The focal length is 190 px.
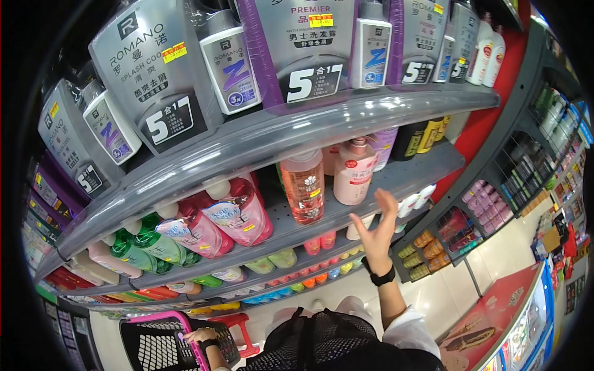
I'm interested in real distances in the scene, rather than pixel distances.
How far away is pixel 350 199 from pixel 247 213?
22.6 cm

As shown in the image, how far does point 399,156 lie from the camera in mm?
491

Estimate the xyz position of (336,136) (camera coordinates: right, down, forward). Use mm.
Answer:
(31, -62, 205)

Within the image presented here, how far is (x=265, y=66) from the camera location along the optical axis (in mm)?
135

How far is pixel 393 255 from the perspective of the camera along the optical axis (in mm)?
1294

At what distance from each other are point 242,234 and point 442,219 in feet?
2.83

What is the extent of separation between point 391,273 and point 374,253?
2.61 inches

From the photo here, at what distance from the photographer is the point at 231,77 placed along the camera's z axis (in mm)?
140

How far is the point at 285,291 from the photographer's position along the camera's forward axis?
1044 mm

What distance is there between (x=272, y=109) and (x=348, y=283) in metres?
1.26

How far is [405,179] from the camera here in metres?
0.49

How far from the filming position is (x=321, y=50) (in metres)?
0.13

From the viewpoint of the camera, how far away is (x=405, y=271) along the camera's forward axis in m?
1.23

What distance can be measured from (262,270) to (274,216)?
0.30 metres

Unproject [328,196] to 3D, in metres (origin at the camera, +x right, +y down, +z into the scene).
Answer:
(0.047, 0.010, 0.457)

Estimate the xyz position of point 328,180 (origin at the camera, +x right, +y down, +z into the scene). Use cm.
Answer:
(4.8, -2.8, 46.8)

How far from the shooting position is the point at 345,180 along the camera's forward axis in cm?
37.1

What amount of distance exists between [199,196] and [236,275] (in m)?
0.42
